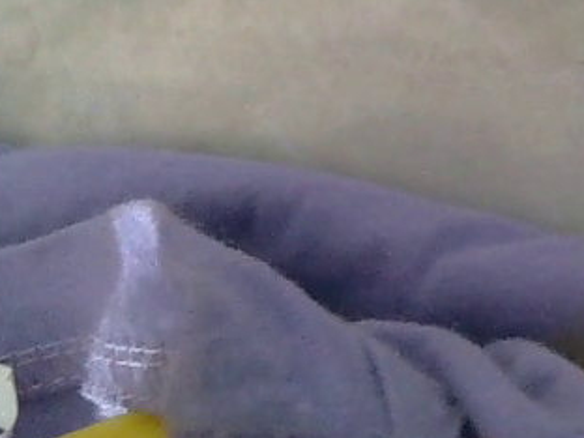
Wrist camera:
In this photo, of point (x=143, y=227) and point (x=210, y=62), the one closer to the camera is point (x=143, y=227).
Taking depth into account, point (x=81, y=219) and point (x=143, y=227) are 21 mm apart.
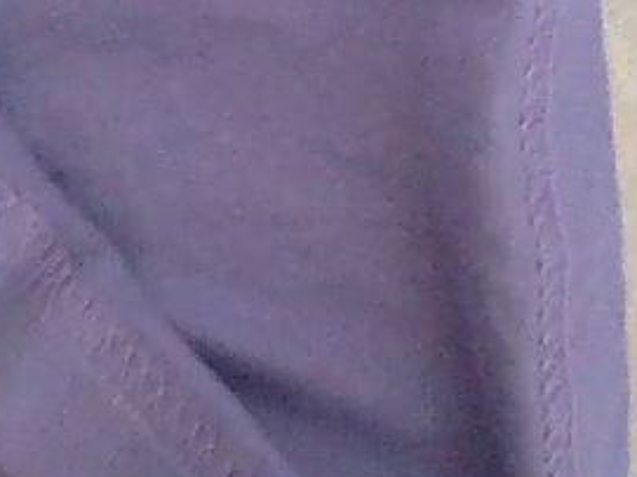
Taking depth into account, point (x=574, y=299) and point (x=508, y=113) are 26 mm apart.
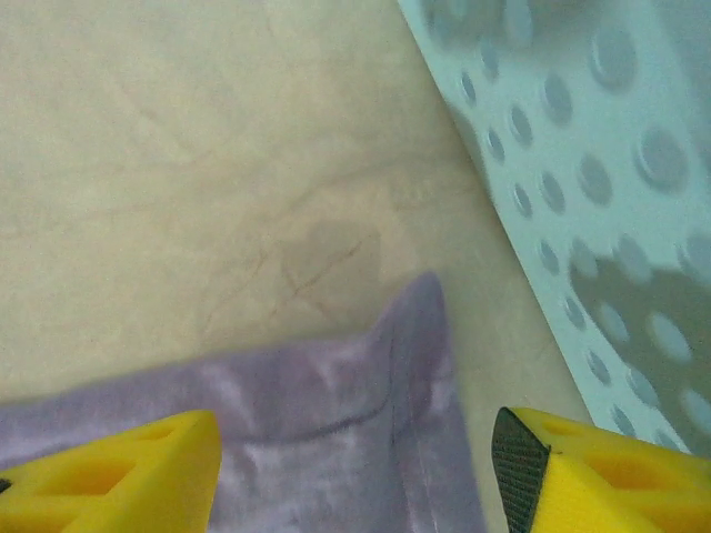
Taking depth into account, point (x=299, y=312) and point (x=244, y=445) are 42 mm apart.
